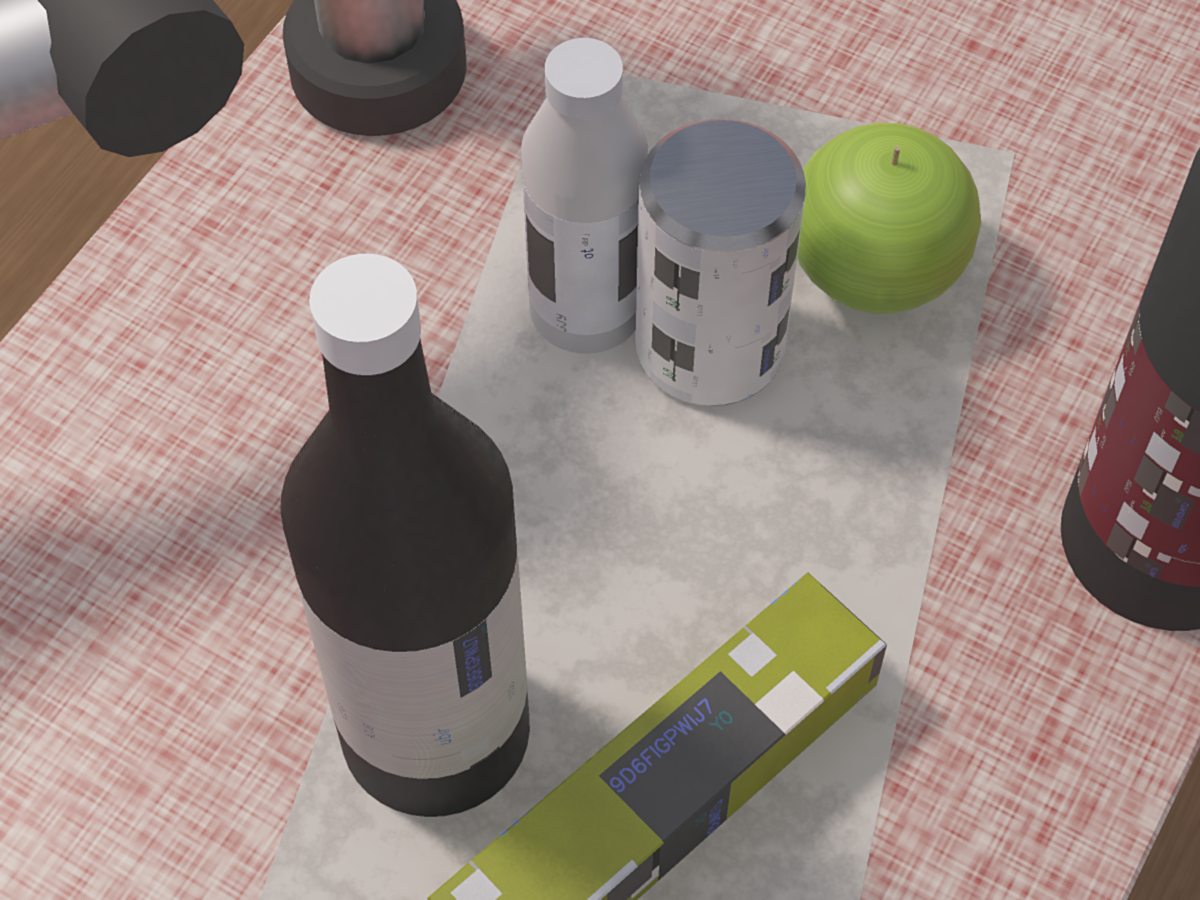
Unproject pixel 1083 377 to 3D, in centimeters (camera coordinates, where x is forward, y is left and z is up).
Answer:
(94.6, -21.3, 3.2)

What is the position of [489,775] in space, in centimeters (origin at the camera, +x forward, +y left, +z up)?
(82.6, 4.2, -12.5)

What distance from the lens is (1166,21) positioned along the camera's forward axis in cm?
105.2

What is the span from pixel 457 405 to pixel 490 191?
0.118 m

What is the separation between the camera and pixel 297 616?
0.887 m

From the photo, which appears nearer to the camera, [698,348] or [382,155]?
[698,348]

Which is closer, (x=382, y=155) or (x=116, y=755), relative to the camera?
(x=116, y=755)

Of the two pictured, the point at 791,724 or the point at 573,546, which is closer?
the point at 791,724

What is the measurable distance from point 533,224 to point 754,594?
0.586 ft

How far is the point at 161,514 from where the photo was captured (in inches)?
35.88

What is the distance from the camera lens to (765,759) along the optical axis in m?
0.820

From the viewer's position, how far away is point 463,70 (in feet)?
3.354

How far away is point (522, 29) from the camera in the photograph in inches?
41.33

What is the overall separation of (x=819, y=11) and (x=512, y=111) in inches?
6.38

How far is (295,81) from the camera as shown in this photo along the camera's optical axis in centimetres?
100.9

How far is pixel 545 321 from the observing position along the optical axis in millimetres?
943

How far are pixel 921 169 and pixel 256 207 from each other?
0.307 metres
